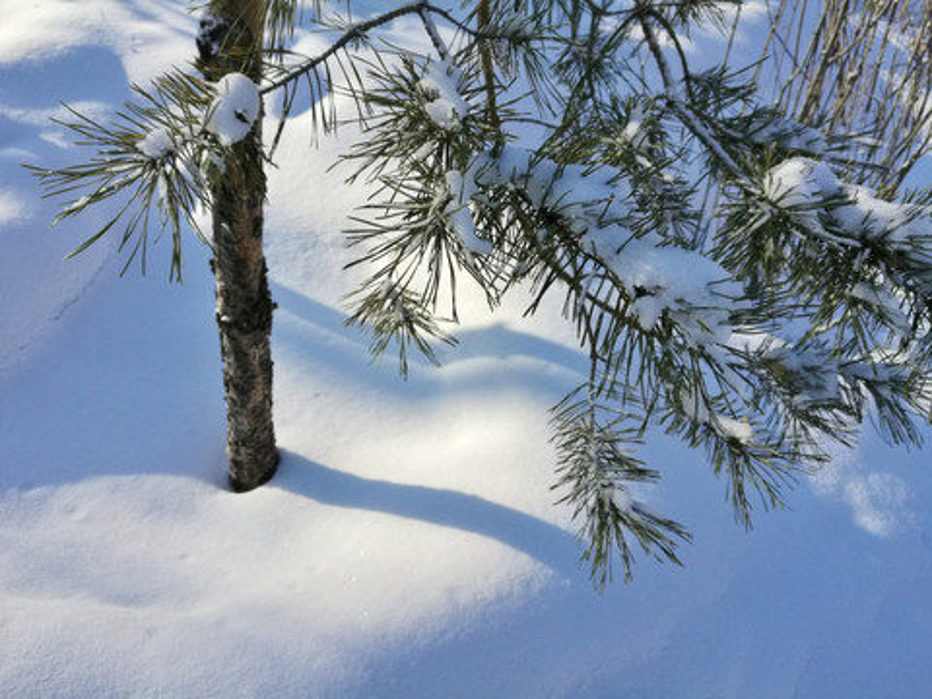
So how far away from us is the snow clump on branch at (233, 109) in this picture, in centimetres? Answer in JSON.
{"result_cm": 114.9}
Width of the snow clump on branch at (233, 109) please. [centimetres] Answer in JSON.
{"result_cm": 4.9}
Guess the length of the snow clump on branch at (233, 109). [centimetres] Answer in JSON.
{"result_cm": 7.5}
